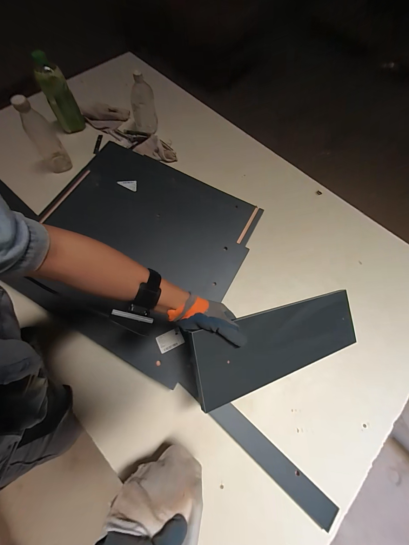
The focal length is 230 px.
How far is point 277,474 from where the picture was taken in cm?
50.0

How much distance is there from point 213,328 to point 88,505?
1277 millimetres

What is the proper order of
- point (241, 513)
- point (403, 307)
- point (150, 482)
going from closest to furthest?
point (150, 482) < point (241, 513) < point (403, 307)

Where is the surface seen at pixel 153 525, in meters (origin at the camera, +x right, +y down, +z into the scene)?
(-0.074, 0.364, 0.331)

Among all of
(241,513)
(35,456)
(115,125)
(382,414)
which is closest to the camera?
(35,456)

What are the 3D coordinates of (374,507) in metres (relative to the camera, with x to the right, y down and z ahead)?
(0.802, 1.105, 1.081)

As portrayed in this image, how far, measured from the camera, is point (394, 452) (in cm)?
114.3

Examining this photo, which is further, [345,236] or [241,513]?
[345,236]

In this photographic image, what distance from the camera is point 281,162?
2.941ft

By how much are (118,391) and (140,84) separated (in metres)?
0.939

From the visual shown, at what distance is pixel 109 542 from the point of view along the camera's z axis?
30.0 centimetres

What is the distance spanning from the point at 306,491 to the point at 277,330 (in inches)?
13.61

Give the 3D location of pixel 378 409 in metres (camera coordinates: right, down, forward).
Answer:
(0.428, 0.338, 0.565)

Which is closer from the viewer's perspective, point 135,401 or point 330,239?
point 135,401

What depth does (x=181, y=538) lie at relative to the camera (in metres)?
0.319

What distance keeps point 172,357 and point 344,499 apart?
18.85 inches

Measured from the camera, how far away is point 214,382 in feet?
1.384

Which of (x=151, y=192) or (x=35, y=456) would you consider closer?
(x=35, y=456)

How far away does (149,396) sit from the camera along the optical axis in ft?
1.815

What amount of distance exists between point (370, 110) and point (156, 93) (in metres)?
1.066

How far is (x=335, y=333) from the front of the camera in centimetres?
56.2

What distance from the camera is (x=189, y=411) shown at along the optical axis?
1.781ft

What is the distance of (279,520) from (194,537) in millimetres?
260
